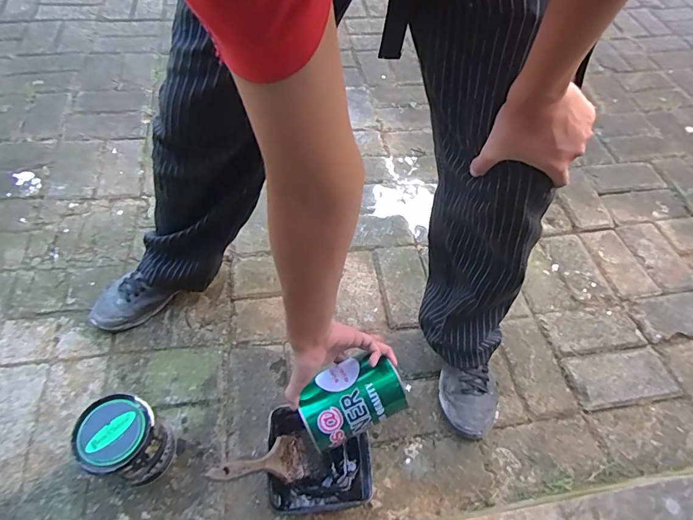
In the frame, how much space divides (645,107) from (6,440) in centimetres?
188.5

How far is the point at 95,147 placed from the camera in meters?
1.141

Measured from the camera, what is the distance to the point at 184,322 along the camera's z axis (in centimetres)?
86.3

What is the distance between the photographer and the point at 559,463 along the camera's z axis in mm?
744

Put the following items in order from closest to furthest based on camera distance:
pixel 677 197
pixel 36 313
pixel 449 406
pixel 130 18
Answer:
pixel 449 406, pixel 36 313, pixel 677 197, pixel 130 18

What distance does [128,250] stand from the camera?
960 millimetres

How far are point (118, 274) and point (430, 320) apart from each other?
0.652 metres

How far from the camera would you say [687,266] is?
3.436ft

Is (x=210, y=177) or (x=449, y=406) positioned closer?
(x=210, y=177)

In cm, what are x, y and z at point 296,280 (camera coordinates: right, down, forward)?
(-4.7, 1.9, 40.4)

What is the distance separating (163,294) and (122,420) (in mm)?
289

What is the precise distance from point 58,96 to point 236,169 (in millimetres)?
965

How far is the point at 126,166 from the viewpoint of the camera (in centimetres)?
111.6

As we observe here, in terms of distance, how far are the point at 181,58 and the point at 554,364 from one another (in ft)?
2.715

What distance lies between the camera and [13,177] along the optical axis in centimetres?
103.5

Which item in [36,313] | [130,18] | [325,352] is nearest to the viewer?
[325,352]

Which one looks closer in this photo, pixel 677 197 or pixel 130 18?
pixel 677 197

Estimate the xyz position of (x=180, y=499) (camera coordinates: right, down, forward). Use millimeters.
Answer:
(-259, 374, 678)

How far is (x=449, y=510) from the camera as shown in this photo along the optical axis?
697 mm

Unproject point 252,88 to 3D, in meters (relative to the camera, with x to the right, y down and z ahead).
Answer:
(-0.054, -0.099, 0.250)

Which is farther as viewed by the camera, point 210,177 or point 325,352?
point 210,177

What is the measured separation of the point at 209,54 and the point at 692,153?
4.656 ft

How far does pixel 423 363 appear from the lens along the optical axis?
85.4 cm
